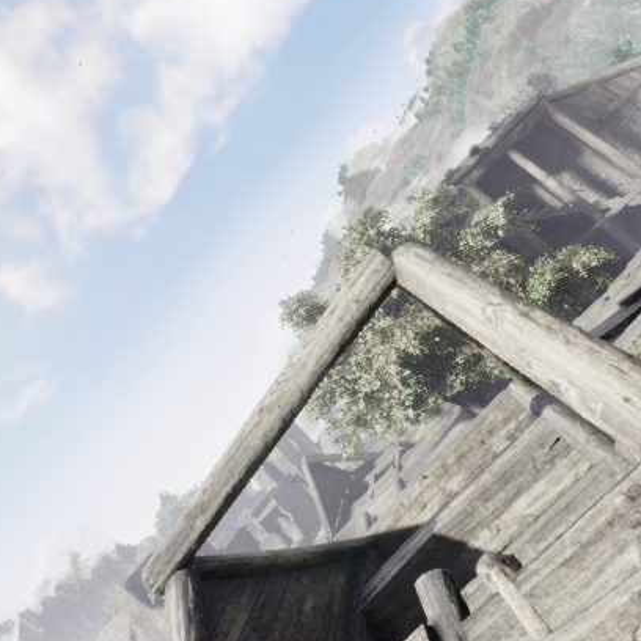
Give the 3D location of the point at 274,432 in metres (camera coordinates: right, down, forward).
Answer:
(-0.57, 1.27, 5.91)

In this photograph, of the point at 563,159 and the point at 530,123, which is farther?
the point at 563,159

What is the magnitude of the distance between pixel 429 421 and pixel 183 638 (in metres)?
26.2

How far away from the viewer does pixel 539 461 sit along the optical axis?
7.55 m

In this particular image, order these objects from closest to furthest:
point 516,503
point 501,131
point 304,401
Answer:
point 304,401 → point 516,503 → point 501,131

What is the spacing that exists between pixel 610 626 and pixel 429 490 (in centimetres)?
761

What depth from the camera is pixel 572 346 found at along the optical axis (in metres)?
3.43

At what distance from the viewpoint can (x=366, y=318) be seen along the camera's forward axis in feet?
18.3

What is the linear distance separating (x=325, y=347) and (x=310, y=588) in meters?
4.44

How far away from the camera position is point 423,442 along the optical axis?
26.7 meters

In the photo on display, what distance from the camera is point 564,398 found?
11.3ft

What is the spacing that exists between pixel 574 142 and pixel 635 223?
449 centimetres

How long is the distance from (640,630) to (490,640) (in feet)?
2.80

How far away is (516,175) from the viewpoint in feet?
80.0

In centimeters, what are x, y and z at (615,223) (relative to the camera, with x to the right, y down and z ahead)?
(1191, -408, 2184)

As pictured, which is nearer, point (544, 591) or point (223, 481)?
point (544, 591)

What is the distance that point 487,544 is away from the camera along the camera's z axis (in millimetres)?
7655

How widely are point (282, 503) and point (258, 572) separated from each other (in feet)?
174

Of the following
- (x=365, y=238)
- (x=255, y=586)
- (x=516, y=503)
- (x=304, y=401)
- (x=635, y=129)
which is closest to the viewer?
(x=304, y=401)

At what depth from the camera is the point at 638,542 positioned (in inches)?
120

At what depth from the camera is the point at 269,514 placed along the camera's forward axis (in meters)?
59.7

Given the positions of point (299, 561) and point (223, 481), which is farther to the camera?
point (299, 561)

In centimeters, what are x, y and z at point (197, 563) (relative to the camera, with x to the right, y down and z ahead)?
(-161, 307, 656)
